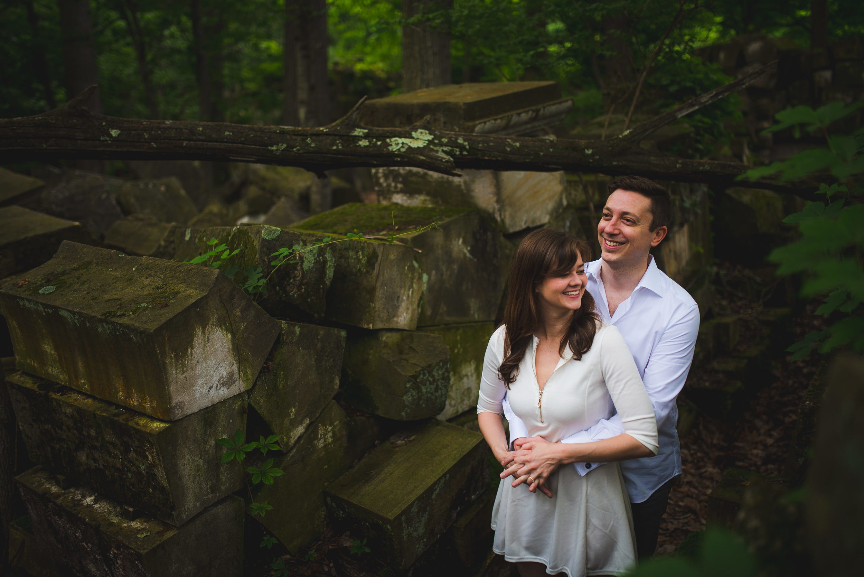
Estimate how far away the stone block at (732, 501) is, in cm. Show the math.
Edges: (751, 471), (706, 529)
Physical span ≈ 34.9 cm
Span in the image = sqrt((751 - 706)^2 + (529 - 471)^2) = 73 px
Focal length ≈ 550 px
Depth = focal length * physical span / span in the image = 550 * 34.9 / 73 = 262.9 cm
